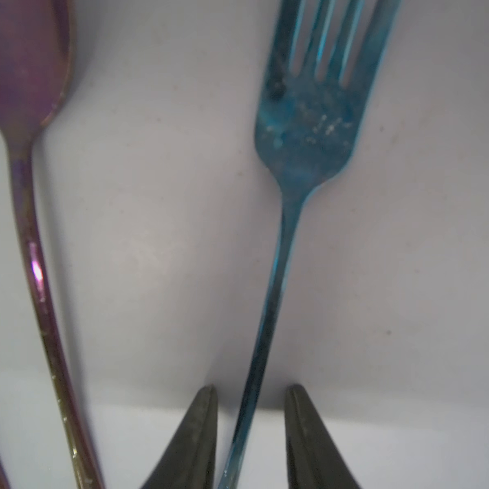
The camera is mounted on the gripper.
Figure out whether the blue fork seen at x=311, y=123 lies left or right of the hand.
right
